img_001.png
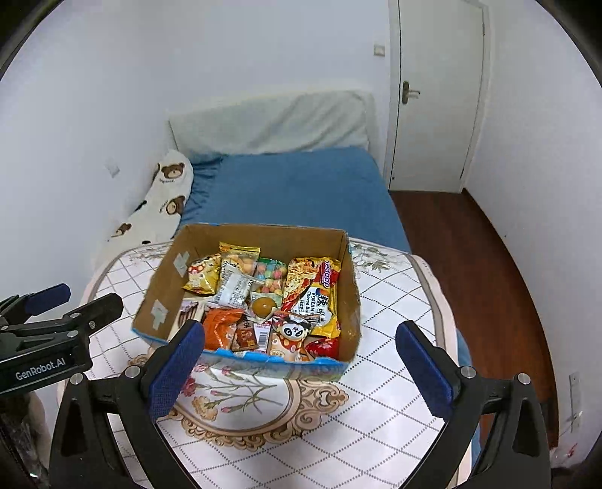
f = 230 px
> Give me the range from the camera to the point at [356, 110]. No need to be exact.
About 137 centimeters from the camera.
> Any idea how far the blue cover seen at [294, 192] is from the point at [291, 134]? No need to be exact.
The distance is about 58 centimeters.
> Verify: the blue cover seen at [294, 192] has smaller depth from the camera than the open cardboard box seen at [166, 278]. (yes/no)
no
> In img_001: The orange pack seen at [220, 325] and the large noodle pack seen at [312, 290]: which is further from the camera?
My answer is the large noodle pack.
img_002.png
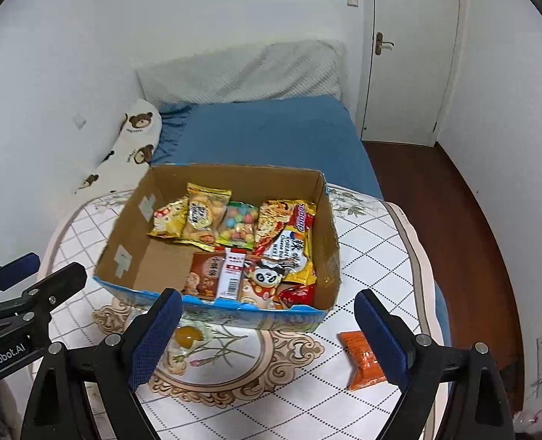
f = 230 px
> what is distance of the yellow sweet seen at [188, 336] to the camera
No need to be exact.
30 centimeters, roughly.
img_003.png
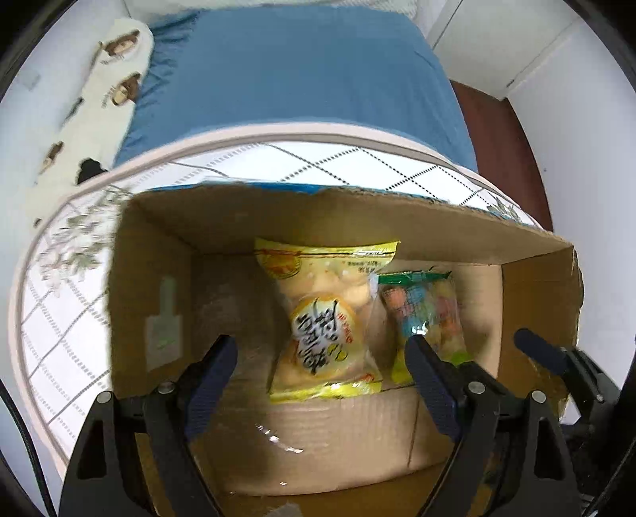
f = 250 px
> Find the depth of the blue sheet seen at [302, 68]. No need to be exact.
The blue sheet seen at [302, 68] sits about 59 centimeters away.
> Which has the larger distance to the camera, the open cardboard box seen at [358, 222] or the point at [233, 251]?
The point at [233, 251] is further away.
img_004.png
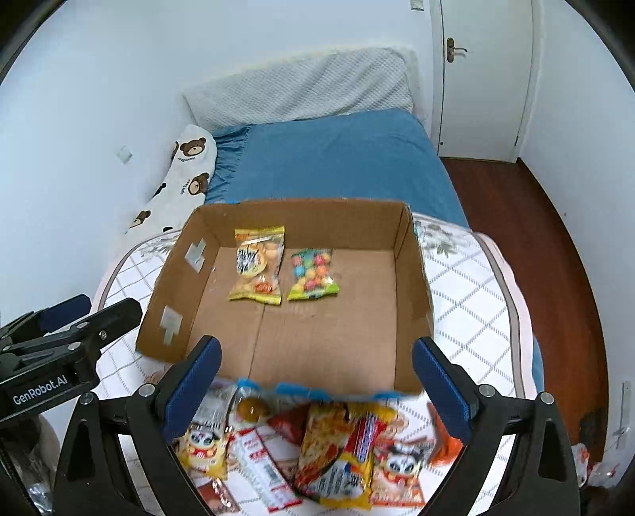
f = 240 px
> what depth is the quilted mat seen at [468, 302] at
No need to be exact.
Close to 32 centimeters.
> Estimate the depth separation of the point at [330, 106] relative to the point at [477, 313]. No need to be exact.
By about 100 centimeters.
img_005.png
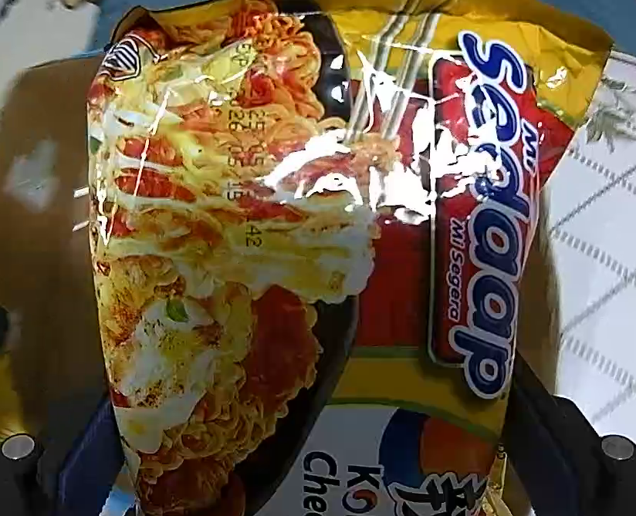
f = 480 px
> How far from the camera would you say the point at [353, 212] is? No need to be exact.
Approximately 8 centimeters.
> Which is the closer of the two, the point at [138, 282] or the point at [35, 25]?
The point at [138, 282].
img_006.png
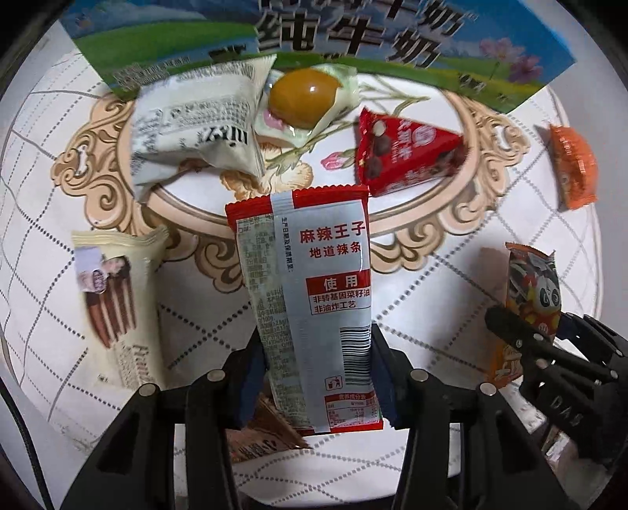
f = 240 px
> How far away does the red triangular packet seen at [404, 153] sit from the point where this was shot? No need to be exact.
About 12 centimeters.
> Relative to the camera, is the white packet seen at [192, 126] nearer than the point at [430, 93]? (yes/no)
yes
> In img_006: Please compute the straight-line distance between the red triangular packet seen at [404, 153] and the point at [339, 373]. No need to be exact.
Straight line: 12 centimeters.
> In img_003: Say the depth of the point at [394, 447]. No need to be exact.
Looks like 19 centimeters.
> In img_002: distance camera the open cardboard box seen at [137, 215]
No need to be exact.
38 centimeters or so.
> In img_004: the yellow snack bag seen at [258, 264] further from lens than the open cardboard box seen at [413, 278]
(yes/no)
yes
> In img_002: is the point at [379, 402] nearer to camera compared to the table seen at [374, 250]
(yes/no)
yes
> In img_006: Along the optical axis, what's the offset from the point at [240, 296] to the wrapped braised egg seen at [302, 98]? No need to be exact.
-3 centimeters, approximately.
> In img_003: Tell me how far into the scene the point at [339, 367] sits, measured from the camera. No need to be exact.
Roughly 16 centimeters from the viewpoint.
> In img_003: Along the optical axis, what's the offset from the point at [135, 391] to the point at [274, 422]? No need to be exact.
It's 9 centimeters farther away.
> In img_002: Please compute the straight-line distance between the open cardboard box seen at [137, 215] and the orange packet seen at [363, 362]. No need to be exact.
They're about 44 centimeters apart.
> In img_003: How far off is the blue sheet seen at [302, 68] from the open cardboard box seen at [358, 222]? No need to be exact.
They're about 78 centimeters apart.
